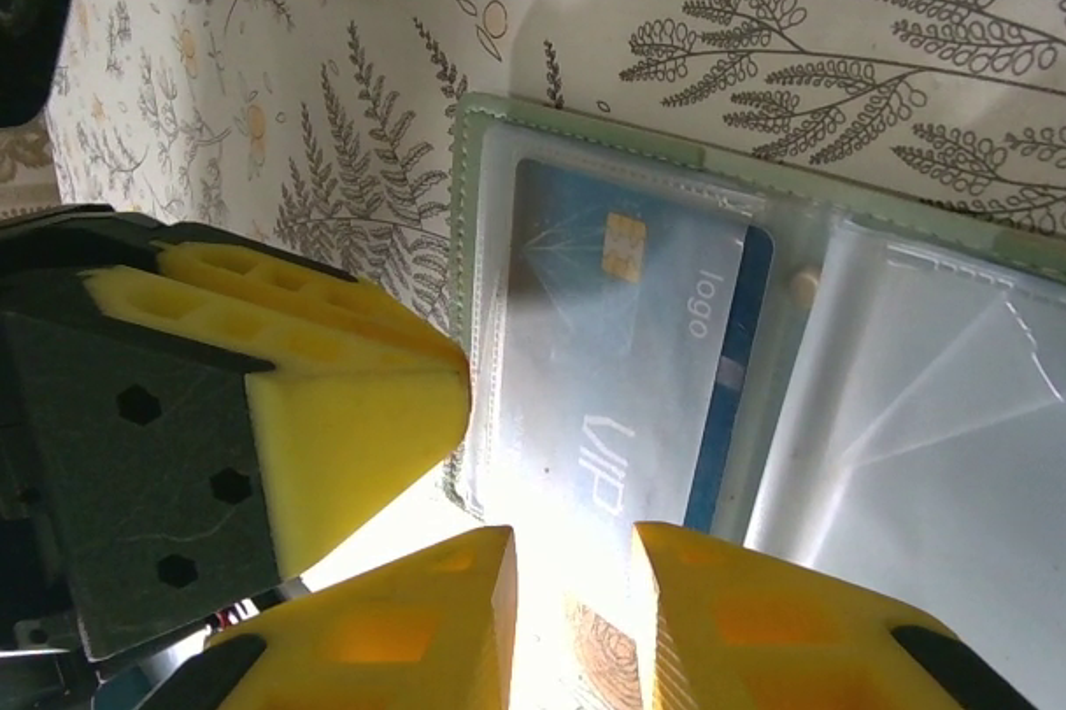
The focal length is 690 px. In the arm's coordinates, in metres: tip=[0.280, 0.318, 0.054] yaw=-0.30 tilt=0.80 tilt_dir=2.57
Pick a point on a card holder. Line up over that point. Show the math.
Card holder: pixel (905, 435)
Going straight down, the gripper lands at: (724, 460)
Offset right in the image: about 0.029 m
Offset up in the image: about 0.014 m
Image right, in the arm's axes = (cos(yaw), sin(yaw)) = (cos(-0.30), sin(-0.30)) = (0.955, -0.296)
Image up, in the arm's axes = (-sin(yaw), cos(yaw)) = (0.296, 0.955)
Move = offset right * image right + offset up * image up = 0.029 * (0.955, -0.296) + 0.014 * (0.296, 0.955) = (0.032, 0.005) m
Goal = tip + move = (0.280, 0.318) + (0.032, 0.005) = (0.312, 0.323) m
Distance to move = sqrt(0.032^2 + 0.005^2) = 0.032 m
Lined up to begin with (within 0.02 m)? 0.032 >= 0.02, so no
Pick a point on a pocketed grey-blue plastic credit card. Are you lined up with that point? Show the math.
Pocketed grey-blue plastic credit card: pixel (637, 286)
Going straight down, the gripper lands at: (724, 460)
Offset right in the image: about -0.021 m
Offset up in the image: about 0.027 m
Image right, in the arm's axes = (cos(yaw), sin(yaw)) = (cos(-0.30), sin(-0.30)) = (0.955, -0.296)
Image up, in the arm's axes = (-sin(yaw), cos(yaw)) = (0.296, 0.955)
Move = offset right * image right + offset up * image up = -0.021 * (0.955, -0.296) + 0.027 * (0.296, 0.955) = (-0.012, 0.032) m
Goal = tip + move = (0.280, 0.318) + (-0.012, 0.032) = (0.268, 0.350) m
Distance to move = sqrt((-0.012)^2 + 0.032^2) = 0.034 m
Lined up (within 0.02 m)? 0.034 >= 0.02, so no
